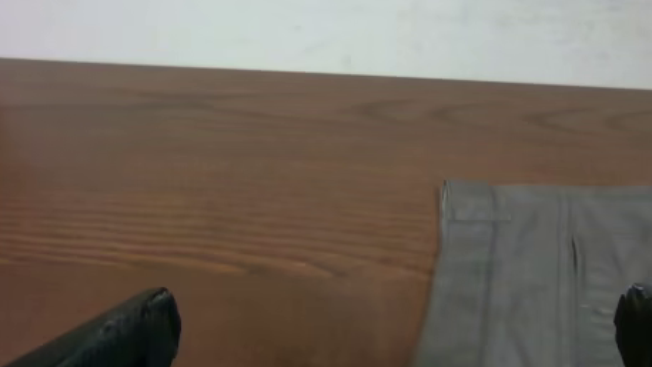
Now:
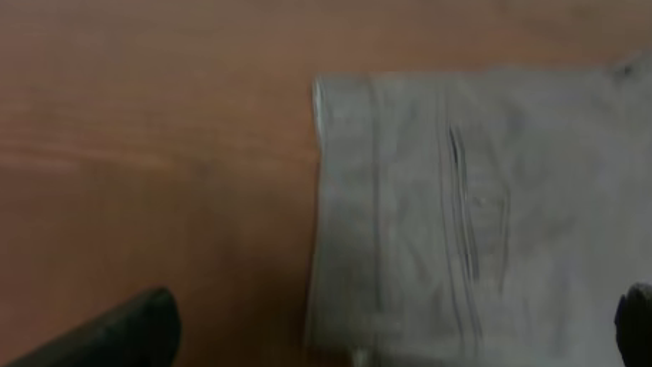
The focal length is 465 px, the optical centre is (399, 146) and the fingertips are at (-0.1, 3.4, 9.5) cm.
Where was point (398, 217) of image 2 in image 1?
[509, 314]
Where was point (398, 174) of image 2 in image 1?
[513, 275]
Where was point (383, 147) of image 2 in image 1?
[500, 249]
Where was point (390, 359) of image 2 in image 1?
out of view
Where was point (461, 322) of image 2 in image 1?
out of view
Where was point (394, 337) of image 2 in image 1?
out of view
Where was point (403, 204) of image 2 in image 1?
[514, 303]
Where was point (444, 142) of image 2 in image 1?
[565, 250]
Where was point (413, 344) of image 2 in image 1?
out of view
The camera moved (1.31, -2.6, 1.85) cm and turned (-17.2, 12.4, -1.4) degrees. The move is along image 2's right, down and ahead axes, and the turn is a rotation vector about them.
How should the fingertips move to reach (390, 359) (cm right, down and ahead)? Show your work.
Match in image 1: out of view, so can't triangulate
Estimated depth ≈ 23.7 cm
Right of the camera = (x - centre x) · depth / focal length = (390 - 399) · 23.7 / 465 = -0.5 cm
Down from the camera = (y - centre y) · depth / focal length = (359 - 146) · 23.7 / 465 = 10.9 cm
From the fingertips = (right, down, depth) - fingertips = (-0.5, 10.9, 23.7) - (-0.1, 3.4, 9.5) = (-0.4, 7.5, 14.2) cm
Would closing now pinch that exact spot? no
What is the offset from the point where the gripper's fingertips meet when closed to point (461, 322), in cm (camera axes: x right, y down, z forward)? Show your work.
Match in image 1: out of view, so can't triangulate
Estimated depth ≈ 25.4 cm
Right of the camera = (x - centre x) · depth / focal length = (461 - 399) · 25.4 / 465 = 3.4 cm
Down from the camera = (y - centre y) · depth / focal length = (322 - 146) · 25.4 / 465 = 9.6 cm
From the fingertips = (right, down, depth) - fingertips = (3.4, 9.6, 25.4) - (-0.1, 3.4, 9.5) = (3.5, 6.2, 15.9) cm
Would closing now pinch that exact spot? no
